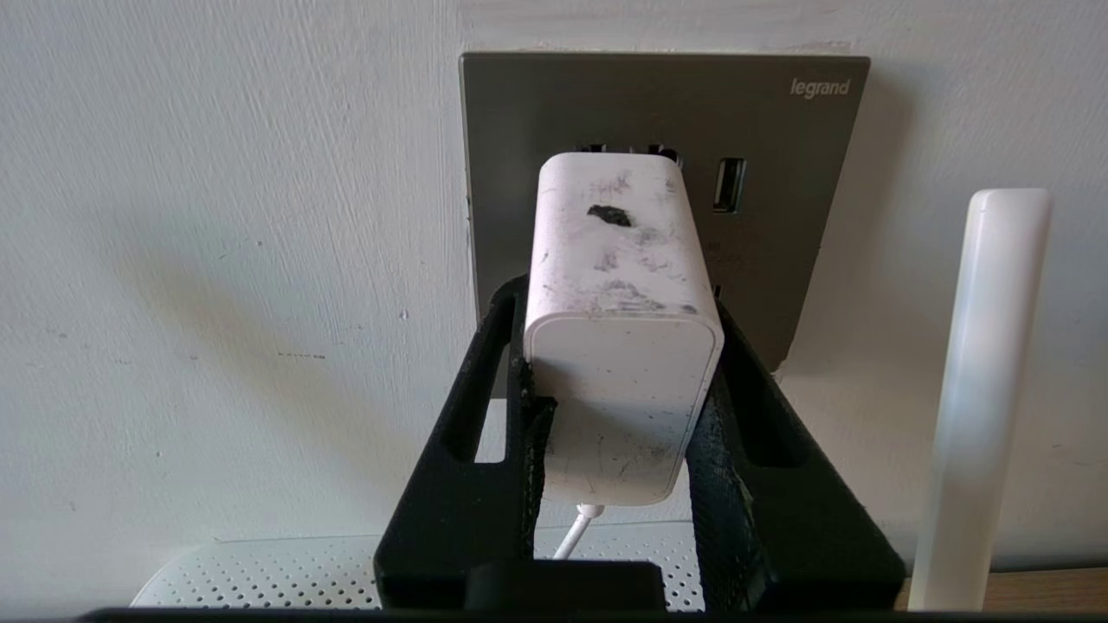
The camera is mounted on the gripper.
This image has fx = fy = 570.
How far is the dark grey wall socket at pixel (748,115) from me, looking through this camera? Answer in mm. 126 mm
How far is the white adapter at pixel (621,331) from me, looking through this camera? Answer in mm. 87 mm
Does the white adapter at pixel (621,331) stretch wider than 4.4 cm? No
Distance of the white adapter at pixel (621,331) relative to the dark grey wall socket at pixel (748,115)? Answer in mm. 70 mm
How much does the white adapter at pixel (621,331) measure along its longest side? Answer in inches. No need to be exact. 3 in
